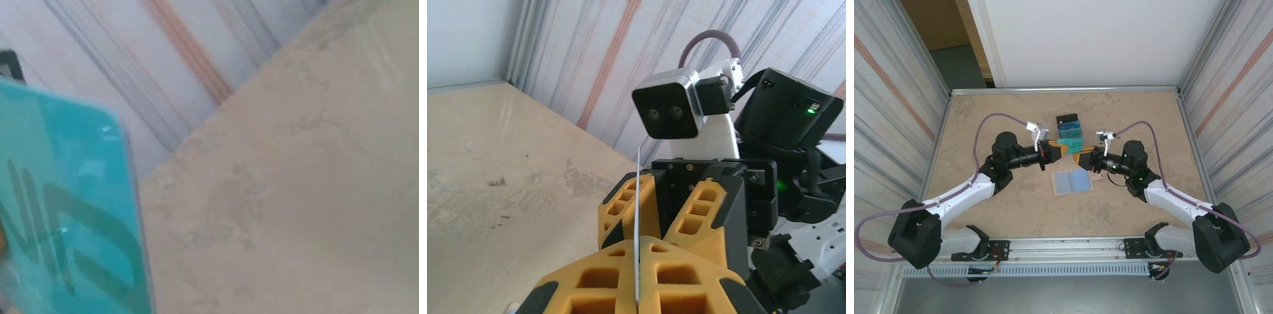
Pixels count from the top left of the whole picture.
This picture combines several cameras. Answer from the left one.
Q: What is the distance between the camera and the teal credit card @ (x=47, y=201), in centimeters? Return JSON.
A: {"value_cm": 7.2}
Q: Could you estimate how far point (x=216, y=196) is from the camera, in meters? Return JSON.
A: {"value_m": 0.576}
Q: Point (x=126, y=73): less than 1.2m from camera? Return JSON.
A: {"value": true}
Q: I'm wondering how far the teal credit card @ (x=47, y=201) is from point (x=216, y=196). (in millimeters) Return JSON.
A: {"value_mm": 506}
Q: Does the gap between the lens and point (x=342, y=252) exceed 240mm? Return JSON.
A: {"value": true}
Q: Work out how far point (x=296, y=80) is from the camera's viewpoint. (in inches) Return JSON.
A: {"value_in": 26.4}
